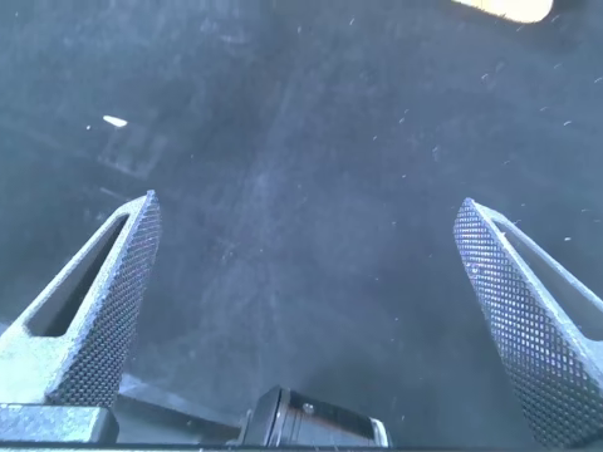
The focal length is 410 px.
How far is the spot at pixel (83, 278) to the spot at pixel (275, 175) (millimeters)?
Roughly 275 mm.
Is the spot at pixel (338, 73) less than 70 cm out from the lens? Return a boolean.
True
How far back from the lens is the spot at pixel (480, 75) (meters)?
Roughly 0.412 m.
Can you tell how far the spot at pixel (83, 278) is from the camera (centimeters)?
Roughly 9.4 cm.
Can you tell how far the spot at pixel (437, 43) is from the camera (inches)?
Roughly 16.6 in.
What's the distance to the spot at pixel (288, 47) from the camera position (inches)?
Roughly 16.0 in.
